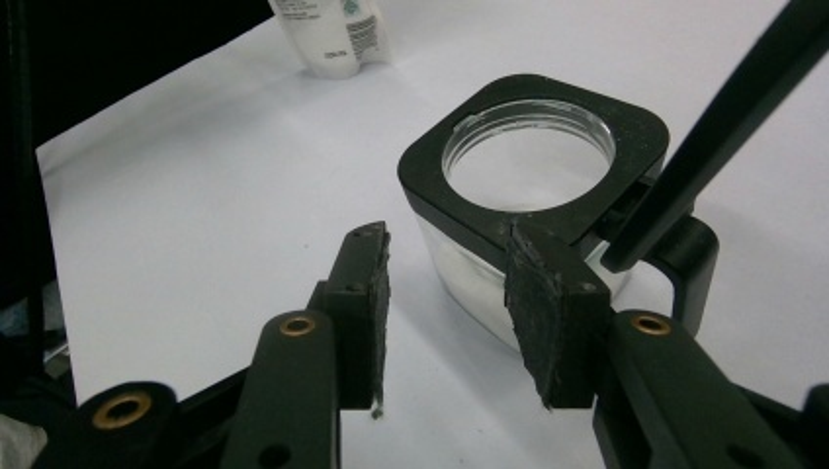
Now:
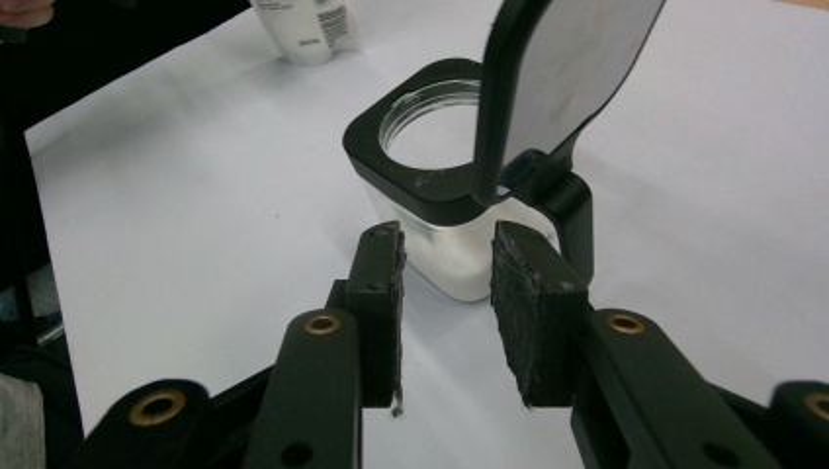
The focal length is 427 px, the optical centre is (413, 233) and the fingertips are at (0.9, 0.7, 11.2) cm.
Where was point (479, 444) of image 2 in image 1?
out of view
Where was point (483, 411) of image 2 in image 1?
out of view
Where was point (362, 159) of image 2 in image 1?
[419, 192]
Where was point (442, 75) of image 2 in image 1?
[511, 94]
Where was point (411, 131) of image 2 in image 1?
[471, 160]
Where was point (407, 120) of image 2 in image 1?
[467, 146]
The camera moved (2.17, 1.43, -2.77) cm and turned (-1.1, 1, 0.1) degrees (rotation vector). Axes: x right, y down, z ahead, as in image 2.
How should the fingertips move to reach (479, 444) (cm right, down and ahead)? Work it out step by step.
Same point in image 1: out of view, so can't triangulate
Depth ≈ 17.2 cm
Right of the camera = (x - centre x) × depth / focal length = (479 - 413) × 17.2 / 427 = 2.7 cm
Down from the camera = (y - centre y) × depth / focal length = (444 - 233) × 17.2 / 427 = 8.5 cm
Offset = (right, down, depth) - fingertips = (2.7, 8.5, 17.2) - (0.9, 0.7, 11.2) = (1.8, 7.8, 6.0) cm
Would closing now pinch that exact spot? no
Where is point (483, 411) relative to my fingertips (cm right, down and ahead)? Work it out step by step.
Same point in image 1: out of view, so can't triangulate
Depth ≈ 17.9 cm
Right of the camera = (x - centre x) × depth / focal length = (483 - 413) × 17.9 / 427 = 2.9 cm
Down from the camera = (y - centre y) × depth / focal length = (411 - 233) × 17.9 / 427 = 7.5 cm
Offset = (right, down, depth) - fingertips = (2.9, 7.5, 17.9) - (0.9, 0.7, 11.2) = (2.0, 6.8, 6.7) cm
Would closing now pinch that exact spot? no
